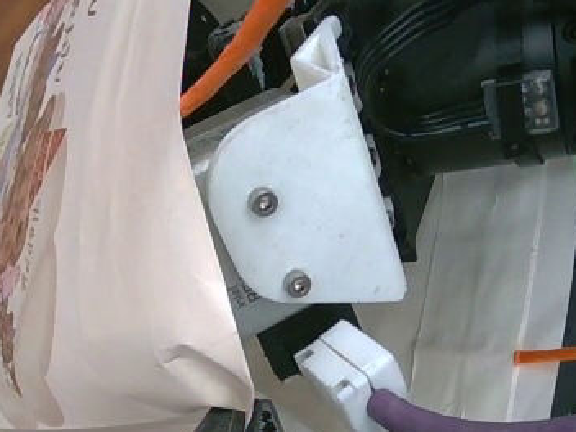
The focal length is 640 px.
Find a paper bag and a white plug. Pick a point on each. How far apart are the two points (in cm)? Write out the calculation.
Paper bag: pixel (84, 329), depth ≈ 15.2 cm
White plug: pixel (346, 364), depth ≈ 14.2 cm
Gap in the image plane ≈ 6.2 cm
Depth gap = 15.2 - 14.2 = 1.0 cm
Total distance = √(gap in the image plane² + depth gap²) = √(6.2² + 1.0²) = 6.3 cm
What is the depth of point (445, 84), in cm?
17.3
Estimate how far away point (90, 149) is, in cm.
15.9
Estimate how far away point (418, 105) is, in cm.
17.9
